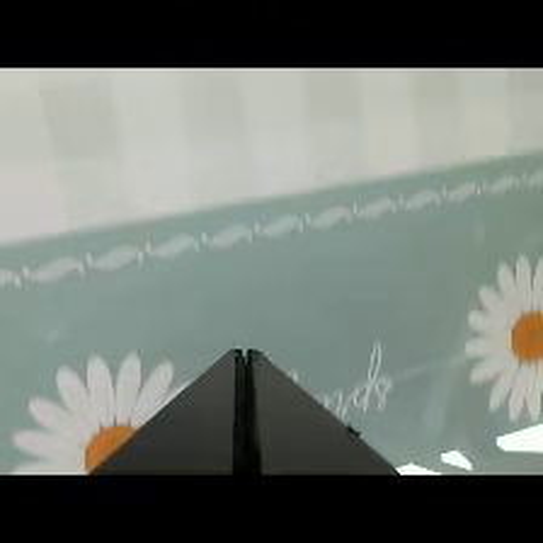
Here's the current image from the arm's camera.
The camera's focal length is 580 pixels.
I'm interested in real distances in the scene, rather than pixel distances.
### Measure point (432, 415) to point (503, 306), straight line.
Around 9.9 centimeters.

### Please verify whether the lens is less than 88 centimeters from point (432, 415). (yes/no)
Yes.

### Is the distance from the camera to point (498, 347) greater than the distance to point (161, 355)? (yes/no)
Yes.

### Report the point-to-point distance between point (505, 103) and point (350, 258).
Around 16.6 centimeters.

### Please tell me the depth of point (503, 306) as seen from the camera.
Around 43.9 centimeters.

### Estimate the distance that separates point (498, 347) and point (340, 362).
Around 13.2 centimeters.

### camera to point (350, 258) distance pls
Around 39.4 centimeters.

